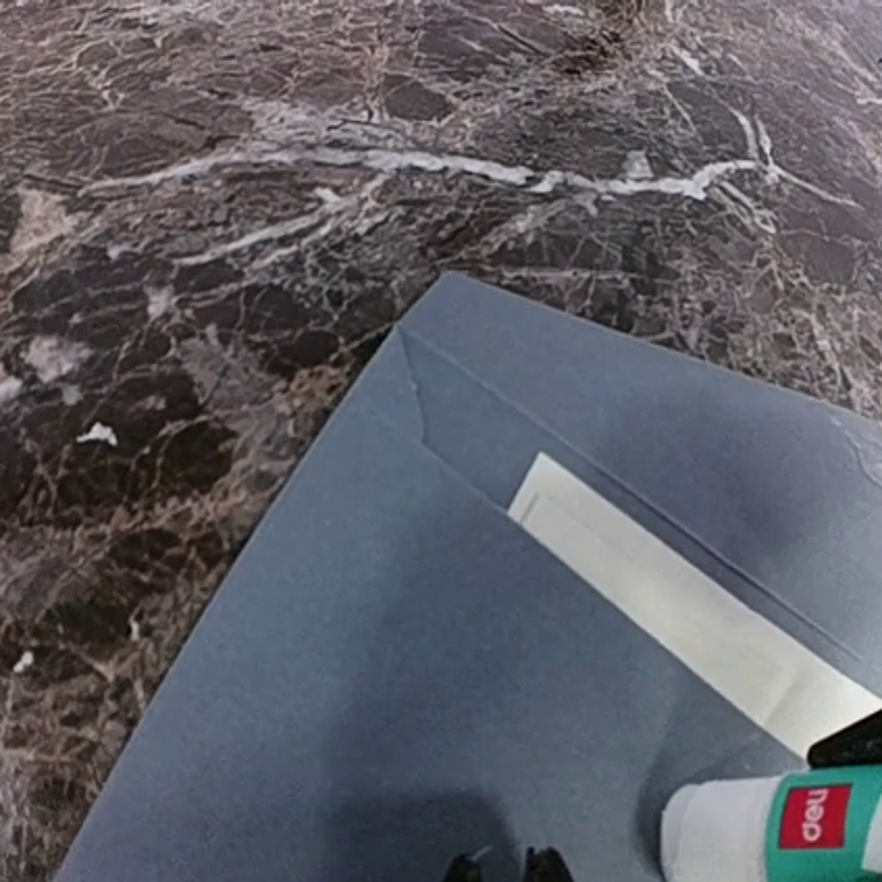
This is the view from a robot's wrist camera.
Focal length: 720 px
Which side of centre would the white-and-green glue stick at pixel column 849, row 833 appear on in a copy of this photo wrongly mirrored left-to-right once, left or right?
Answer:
left
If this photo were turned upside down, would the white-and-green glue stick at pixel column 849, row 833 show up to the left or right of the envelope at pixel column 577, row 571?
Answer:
left
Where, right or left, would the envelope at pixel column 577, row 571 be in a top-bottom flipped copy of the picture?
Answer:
right
